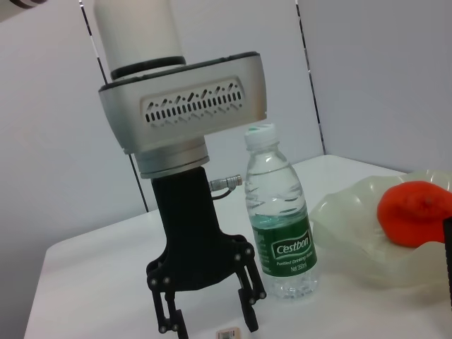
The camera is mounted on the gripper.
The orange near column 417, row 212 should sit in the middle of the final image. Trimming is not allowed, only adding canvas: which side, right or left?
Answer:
right
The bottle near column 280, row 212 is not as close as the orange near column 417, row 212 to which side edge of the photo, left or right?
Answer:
right
